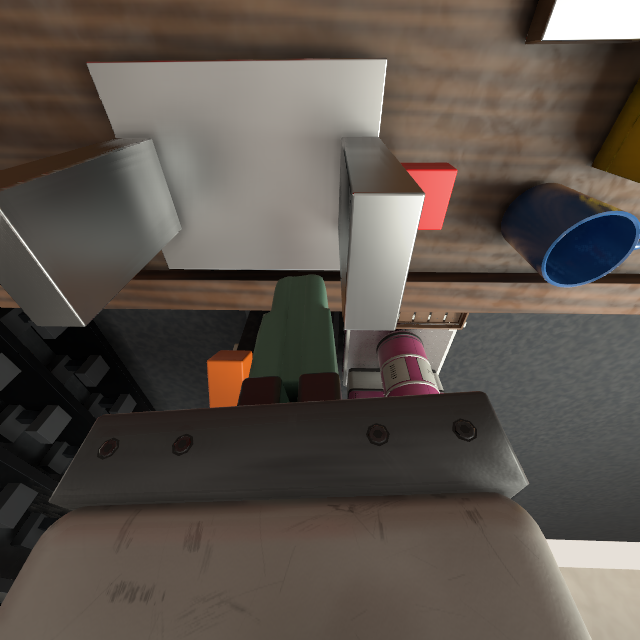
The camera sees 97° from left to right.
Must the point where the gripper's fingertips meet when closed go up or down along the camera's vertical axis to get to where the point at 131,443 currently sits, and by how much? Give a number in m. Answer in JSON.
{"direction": "down", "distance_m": 0.034}

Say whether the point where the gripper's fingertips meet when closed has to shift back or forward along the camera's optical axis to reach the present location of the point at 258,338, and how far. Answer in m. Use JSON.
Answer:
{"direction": "back", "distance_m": 0.037}

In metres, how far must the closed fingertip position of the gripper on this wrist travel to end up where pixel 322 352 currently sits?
0.05

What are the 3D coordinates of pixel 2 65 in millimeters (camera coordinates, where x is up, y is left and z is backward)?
(273, 341, -304)

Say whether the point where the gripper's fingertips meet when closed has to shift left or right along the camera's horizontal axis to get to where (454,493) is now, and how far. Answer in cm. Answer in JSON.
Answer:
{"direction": "right", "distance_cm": 3.2}

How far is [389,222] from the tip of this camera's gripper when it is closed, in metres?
0.07

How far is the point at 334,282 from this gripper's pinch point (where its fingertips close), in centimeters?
31.0

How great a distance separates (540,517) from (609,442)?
2.16 metres

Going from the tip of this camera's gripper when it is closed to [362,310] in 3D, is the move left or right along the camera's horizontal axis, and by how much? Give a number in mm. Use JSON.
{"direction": "right", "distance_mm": 37}

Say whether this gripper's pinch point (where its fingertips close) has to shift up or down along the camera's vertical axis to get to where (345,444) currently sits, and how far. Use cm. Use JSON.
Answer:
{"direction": "down", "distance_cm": 3.1}

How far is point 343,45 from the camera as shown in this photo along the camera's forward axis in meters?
0.29

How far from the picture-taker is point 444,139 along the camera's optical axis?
0.34 m

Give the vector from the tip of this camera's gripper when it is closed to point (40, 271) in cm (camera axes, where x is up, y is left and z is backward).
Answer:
(2.7, 17.9, -5.7)

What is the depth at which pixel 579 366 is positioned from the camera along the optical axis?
1883 mm

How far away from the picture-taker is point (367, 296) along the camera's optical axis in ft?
0.64

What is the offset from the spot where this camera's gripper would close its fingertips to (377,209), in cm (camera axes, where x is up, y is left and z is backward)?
(5.6, -3.8, -2.5)

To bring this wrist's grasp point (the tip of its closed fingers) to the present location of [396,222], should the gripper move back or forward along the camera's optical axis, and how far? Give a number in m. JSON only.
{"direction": "forward", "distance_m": 0.029}

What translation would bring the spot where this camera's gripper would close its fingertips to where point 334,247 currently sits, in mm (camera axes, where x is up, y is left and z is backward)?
(91, -26, -245)

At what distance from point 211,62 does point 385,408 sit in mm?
343

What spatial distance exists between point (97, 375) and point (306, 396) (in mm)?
2081
